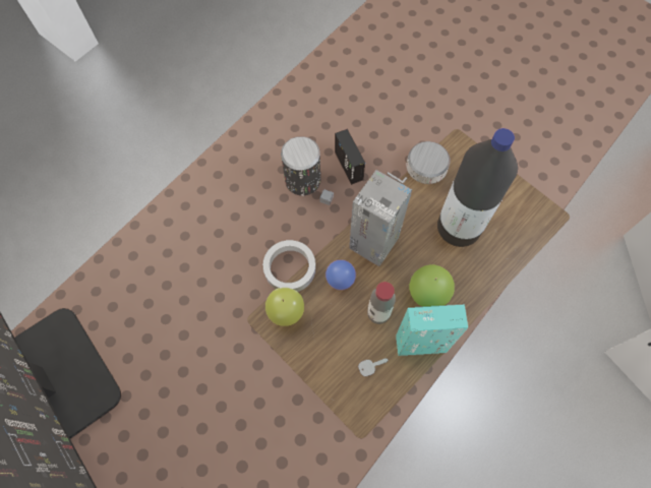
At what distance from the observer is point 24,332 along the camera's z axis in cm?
101.8

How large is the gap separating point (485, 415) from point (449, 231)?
104.2cm

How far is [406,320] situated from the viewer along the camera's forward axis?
2.900 ft

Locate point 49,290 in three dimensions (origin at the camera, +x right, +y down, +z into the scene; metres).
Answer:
(-1.011, 0.169, 2.041)

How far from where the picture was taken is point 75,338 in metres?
1.01

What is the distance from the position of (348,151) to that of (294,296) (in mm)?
310

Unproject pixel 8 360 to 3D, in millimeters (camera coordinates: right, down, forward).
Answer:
(-478, 176, 841)

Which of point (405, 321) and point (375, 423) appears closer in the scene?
point (405, 321)

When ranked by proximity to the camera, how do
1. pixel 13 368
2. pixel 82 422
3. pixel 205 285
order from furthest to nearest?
pixel 205 285 → pixel 82 422 → pixel 13 368

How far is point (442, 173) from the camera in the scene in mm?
1117

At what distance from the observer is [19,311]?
2.01 metres

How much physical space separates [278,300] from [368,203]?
0.778ft

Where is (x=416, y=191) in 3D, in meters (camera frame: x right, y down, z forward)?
(0.186, -0.107, 1.137)

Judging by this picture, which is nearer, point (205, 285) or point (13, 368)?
point (13, 368)

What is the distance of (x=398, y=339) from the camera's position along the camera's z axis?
991 millimetres

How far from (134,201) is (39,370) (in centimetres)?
130.0

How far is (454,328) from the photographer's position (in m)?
0.85

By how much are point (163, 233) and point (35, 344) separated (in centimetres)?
30.3

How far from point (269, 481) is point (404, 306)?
1.263 ft

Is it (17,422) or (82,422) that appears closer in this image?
(17,422)

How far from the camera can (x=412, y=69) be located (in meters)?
1.26

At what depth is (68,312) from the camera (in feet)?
3.39

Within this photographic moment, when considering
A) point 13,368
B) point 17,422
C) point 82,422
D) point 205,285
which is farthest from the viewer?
point 205,285
